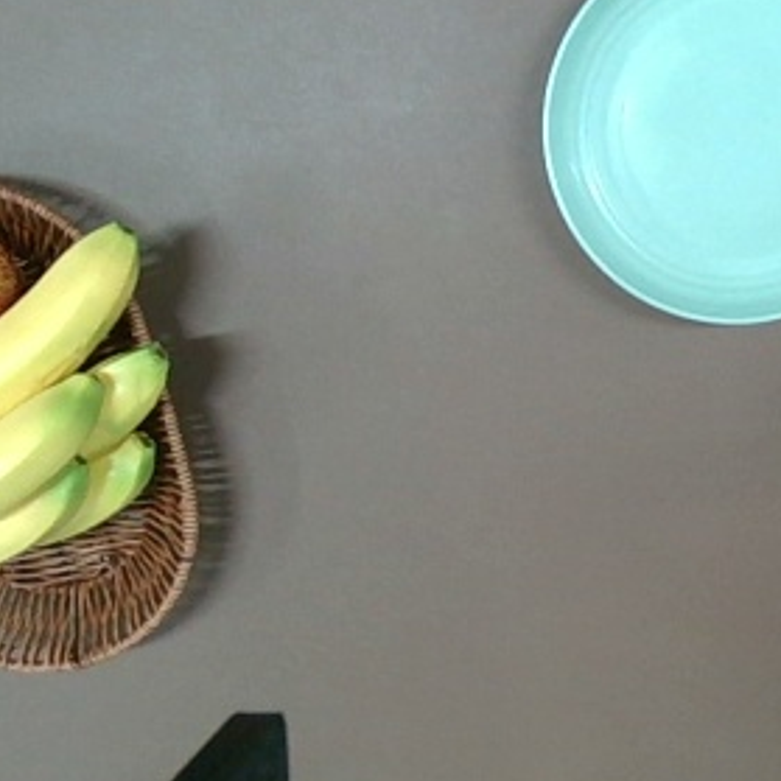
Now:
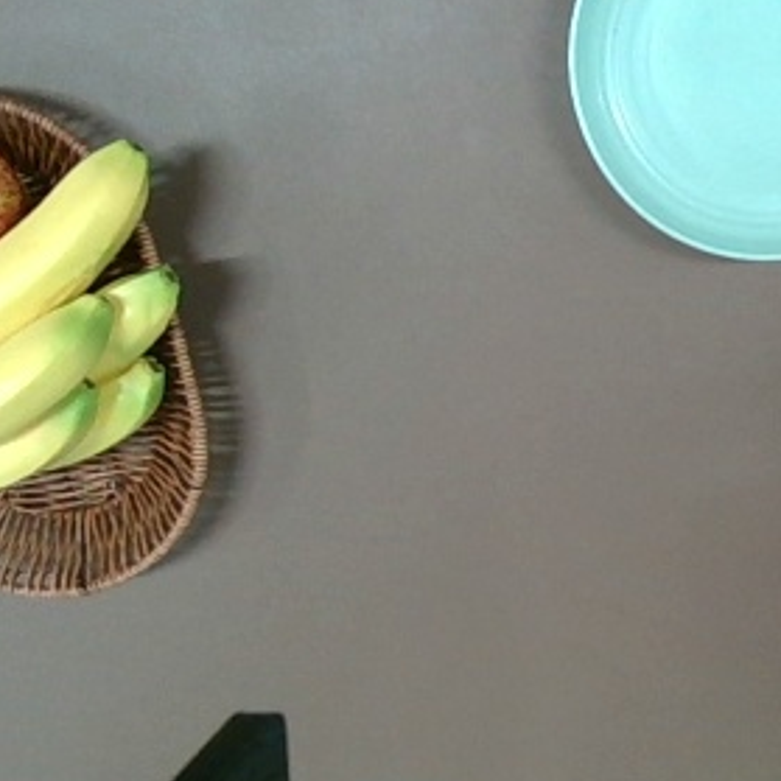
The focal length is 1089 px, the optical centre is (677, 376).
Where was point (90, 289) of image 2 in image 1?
[82, 368]
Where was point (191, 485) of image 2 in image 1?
[183, 557]
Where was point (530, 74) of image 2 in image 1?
[507, 149]
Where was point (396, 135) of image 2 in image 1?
[378, 211]
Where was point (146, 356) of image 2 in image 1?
[138, 432]
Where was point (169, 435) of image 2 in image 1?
[161, 508]
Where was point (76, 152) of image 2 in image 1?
[69, 236]
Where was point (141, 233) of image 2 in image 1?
[132, 312]
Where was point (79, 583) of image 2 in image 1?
[73, 657]
